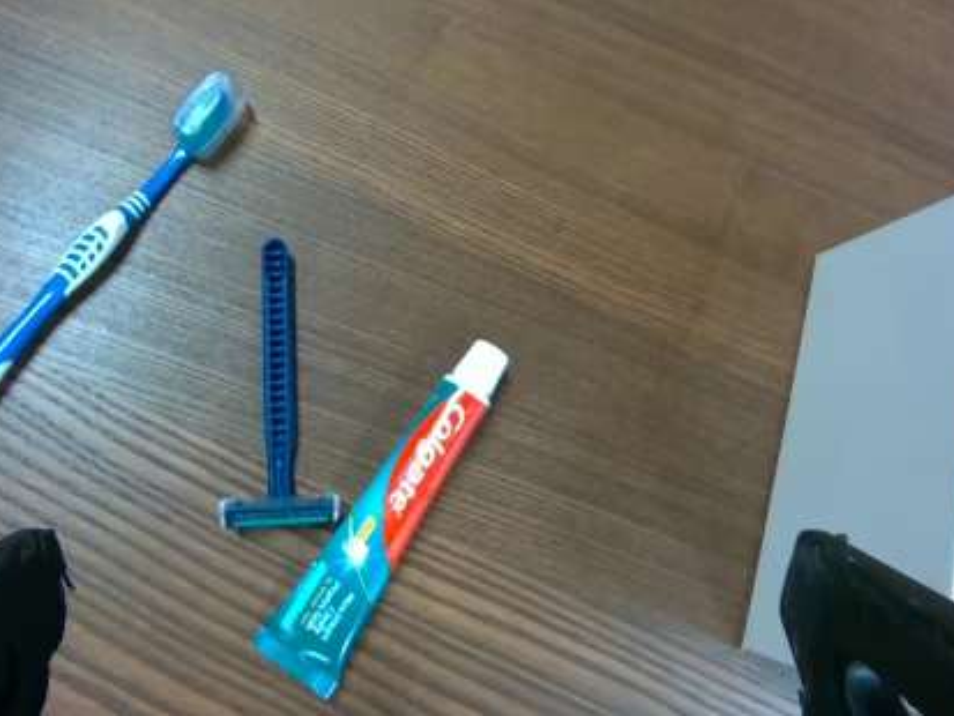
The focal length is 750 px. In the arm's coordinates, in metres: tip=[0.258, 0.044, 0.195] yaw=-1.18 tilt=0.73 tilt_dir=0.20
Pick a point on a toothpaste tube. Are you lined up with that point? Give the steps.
Toothpaste tube: pixel (379, 520)
Going straight down, the gripper lands at: (340, 522)
Error right in the picture ≈ 0.015 m
Error up in the picture ≈ 0.002 m
Picture right, in the arm's axes = (cos(yaw), sin(yaw)) = (cos(-1.18), sin(-1.18)) = (0.381, -0.925)
Picture up, in the arm's axes = (-sin(yaw), cos(yaw)) = (0.925, 0.381)
Move = error right * picture right + error up * picture up = 0.015 * (0.381, -0.925) + 0.002 * (0.925, 0.381) = (0.008, -0.013) m
Goal = tip + move = (0.258, 0.044) + (0.008, -0.013) = (0.266, 0.031) m
Length of the move = sqrt(0.008^2 + (-0.013)^2) = 0.015 m
Lined up (within 0.02 m)? 0.015 < 0.02, so yes
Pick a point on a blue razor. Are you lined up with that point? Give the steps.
Blue razor: pixel (276, 393)
Going straight down, the gripper lands at: (340, 522)
Error right in the picture ≈ -0.026 m
Error up in the picture ≈ 0.049 m
Picture right, in the arm's axes = (cos(yaw), sin(yaw)) = (cos(-1.18), sin(-1.18)) = (0.381, -0.925)
Picture up, in the arm's axes = (-sin(yaw), cos(yaw)) = (0.925, 0.381)
Move = error right * picture right + error up * picture up = -0.026 * (0.381, -0.925) + 0.049 * (0.925, 0.381) = (0.035, 0.043) m
Goal = tip + move = (0.258, 0.044) + (0.035, 0.043) = (0.293, 0.087) m
Length of the move = sqrt(0.035^2 + 0.043^2) = 0.055 m
Lined up (within 0.02 m)? 0.055 >= 0.02, so no
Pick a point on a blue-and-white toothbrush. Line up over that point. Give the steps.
Blue-and-white toothbrush: pixel (68, 264)
Going straight down, the gripper lands at: (340, 522)
Error right in the picture ≈ -0.108 m
Error up in the picture ≈ 0.095 m
Picture right, in the arm's axes = (cos(yaw), sin(yaw)) = (cos(-1.18), sin(-1.18)) = (0.381, -0.925)
Picture up, in the arm's axes = (-sin(yaw), cos(yaw)) = (0.925, 0.381)
Move = error right * picture right + error up * picture up = -0.108 * (0.381, -0.925) + 0.095 * (0.925, 0.381) = (0.047, 0.136) m
Goal = tip + move = (0.258, 0.044) + (0.047, 0.136) = (0.305, 0.180) m
Length of the move = sqrt(0.047^2 + 0.136^2) = 0.144 m
Lined up before the move (within 0.02 m)? 0.144 >= 0.02, so no
